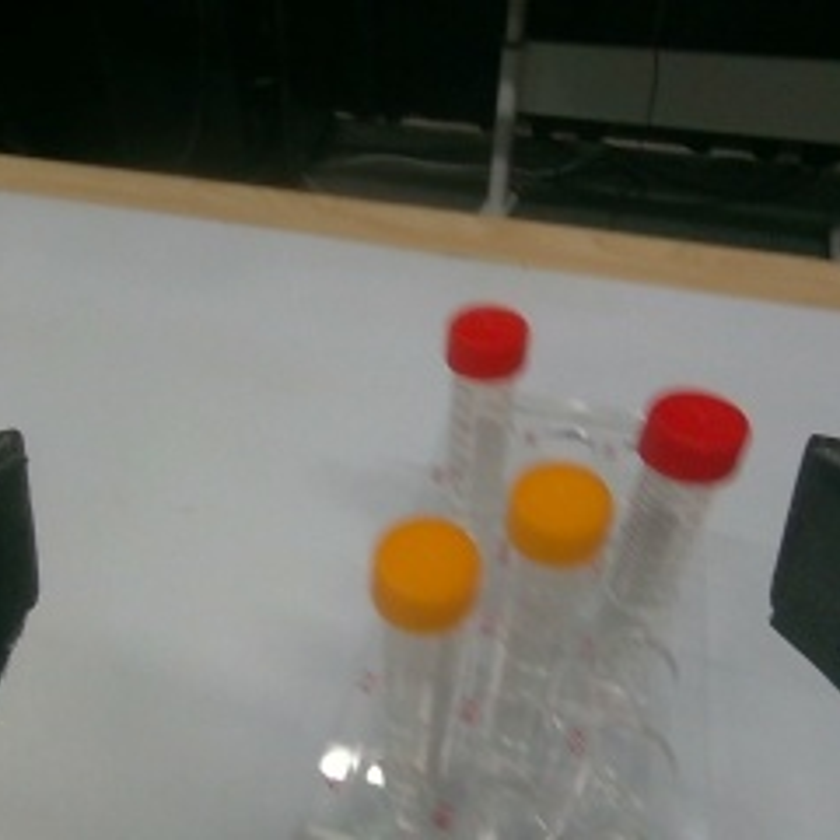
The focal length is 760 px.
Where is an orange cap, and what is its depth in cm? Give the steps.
Location: (425, 568)
Opposite edges: (425, 519), (425, 631)
Size in pixels = 631 − 519 = 112 px
Actual size ≈ 2.1 cm
Distance from the camera = focal length × actual size / size in pixels = 760 × 2.1 / 112 = 14.2 cm
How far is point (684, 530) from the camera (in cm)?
17.1
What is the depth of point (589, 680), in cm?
21.8
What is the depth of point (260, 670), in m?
0.26
